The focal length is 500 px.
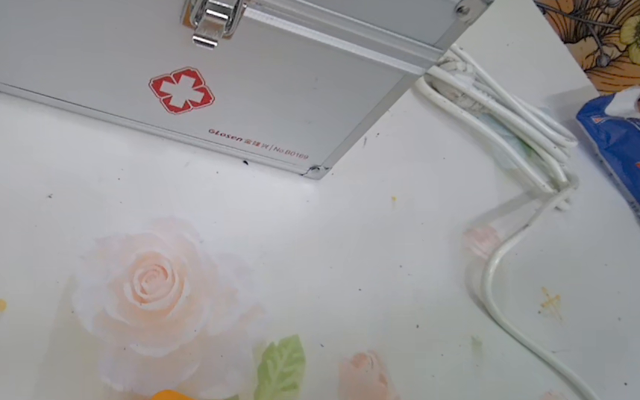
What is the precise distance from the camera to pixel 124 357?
10.25 inches

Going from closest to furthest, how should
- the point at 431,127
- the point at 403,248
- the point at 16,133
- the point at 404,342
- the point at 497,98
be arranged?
1. the point at 16,133
2. the point at 404,342
3. the point at 403,248
4. the point at 431,127
5. the point at 497,98

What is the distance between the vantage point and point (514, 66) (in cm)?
61.9

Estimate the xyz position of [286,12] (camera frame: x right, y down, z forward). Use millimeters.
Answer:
(-20, -90, 270)

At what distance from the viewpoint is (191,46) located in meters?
0.279

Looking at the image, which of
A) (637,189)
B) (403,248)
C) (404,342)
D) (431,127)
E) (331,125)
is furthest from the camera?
(637,189)

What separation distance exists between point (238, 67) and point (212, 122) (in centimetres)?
4.9

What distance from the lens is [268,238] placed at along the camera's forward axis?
0.350 meters

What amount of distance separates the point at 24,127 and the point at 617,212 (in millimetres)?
548

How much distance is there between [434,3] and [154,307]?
0.212 metres

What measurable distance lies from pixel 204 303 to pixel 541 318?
0.930 ft

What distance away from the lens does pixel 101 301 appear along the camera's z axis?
26.7 cm

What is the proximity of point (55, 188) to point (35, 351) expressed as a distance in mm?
96

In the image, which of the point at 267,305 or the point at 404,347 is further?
the point at 404,347

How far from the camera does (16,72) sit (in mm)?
277

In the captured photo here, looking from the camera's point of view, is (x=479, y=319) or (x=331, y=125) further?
(x=479, y=319)

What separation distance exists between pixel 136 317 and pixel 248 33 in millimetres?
162

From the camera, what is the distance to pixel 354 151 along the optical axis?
0.436 metres

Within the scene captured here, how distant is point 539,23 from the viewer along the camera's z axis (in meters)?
0.690

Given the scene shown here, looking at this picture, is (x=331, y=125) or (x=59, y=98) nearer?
(x=59, y=98)

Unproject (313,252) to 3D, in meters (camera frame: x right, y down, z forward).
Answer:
(-0.007, 0.035, 0.365)

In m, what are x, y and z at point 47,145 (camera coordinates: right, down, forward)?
(-0.173, -0.034, 0.292)

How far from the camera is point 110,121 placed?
321mm
